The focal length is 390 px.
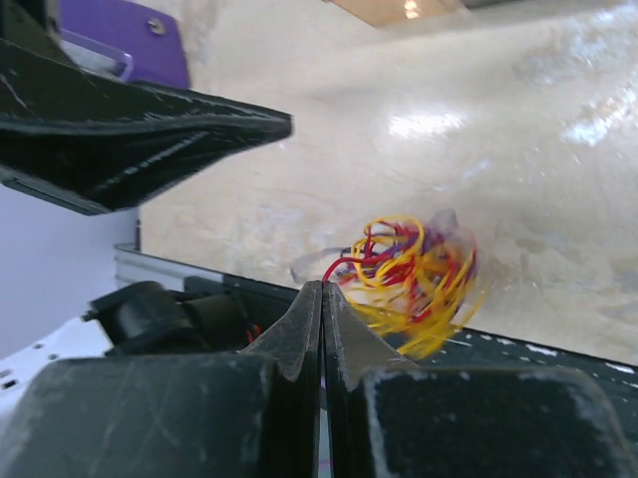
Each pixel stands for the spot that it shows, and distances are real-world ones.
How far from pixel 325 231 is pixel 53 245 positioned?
1.387ft

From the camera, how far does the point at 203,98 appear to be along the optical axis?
12.8 centimetres

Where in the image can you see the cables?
(413,267)

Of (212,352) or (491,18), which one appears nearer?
(491,18)

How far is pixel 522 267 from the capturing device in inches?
10.56

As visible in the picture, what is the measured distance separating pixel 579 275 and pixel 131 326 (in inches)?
13.15

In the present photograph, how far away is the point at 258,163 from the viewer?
0.42 meters

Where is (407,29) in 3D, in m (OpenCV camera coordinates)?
(0.063, -0.168, 0.303)

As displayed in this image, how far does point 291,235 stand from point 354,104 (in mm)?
139

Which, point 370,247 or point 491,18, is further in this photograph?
point 370,247

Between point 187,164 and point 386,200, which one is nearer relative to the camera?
point 187,164

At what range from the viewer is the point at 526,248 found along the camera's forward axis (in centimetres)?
26.5

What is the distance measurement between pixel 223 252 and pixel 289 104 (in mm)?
189

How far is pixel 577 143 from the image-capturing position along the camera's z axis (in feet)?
0.80

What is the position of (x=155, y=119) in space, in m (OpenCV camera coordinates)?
(-0.051, -0.037, 0.115)

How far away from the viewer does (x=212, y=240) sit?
0.47 meters

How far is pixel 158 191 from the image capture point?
0.16 meters

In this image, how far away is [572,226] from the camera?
248 millimetres
